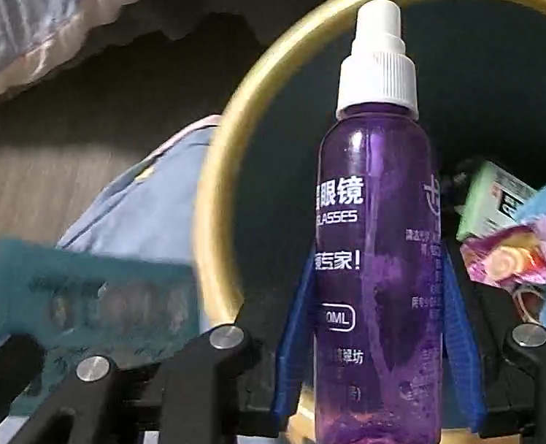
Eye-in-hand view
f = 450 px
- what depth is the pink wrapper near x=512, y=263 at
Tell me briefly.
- The camera sees the pink wrapper near x=512, y=263 at a depth of 11.1 in.
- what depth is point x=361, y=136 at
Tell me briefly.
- The camera sees point x=361, y=136 at a depth of 4.2 in.
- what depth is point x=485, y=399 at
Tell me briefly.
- The camera sees point x=485, y=399 at a depth of 2.6 in.
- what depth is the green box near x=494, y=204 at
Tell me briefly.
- The camera sees the green box near x=494, y=204 at a depth of 12.6 in.
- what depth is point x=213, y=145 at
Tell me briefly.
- The camera sees point x=213, y=145 at a depth of 10.6 in.
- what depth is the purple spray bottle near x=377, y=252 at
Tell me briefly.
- The camera sees the purple spray bottle near x=377, y=252 at a depth of 3.9 in.
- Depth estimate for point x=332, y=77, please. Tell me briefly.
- The depth of point x=332, y=77 is 10.7 in.
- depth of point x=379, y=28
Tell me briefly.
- Point x=379, y=28 sits 4.7 in from the camera.
